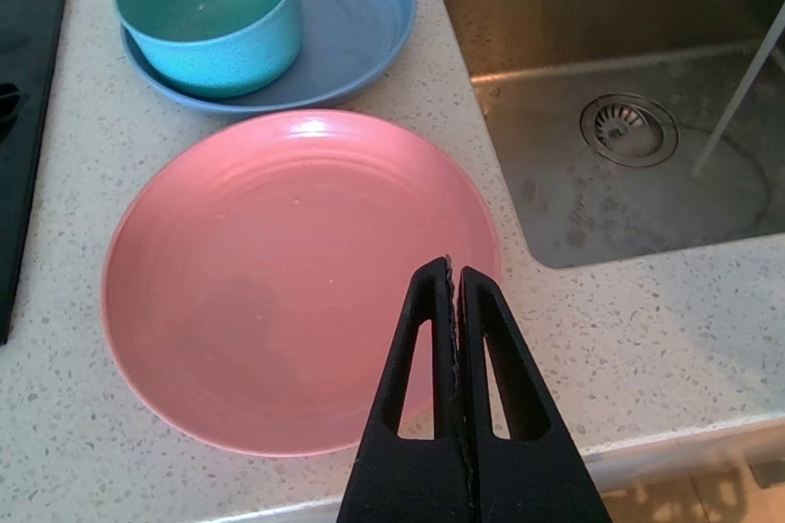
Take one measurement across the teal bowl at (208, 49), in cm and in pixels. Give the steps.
Actual size ≈ 10.0 cm
Endpoints: (138, 49), (300, 49)
Size in the image = 300 − 138 = 162 px
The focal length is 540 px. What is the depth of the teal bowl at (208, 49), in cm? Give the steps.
Distance = focal length × actual size / size in the image = 540 × 10.0 / 162 = 33.3 cm
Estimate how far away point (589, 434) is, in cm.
26.8
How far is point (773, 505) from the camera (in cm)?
89.8
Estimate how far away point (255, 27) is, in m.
0.318
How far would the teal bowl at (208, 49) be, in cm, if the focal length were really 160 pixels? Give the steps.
Distance = focal length × actual size / size in the image = 160 × 10.0 / 162 = 9.9 cm
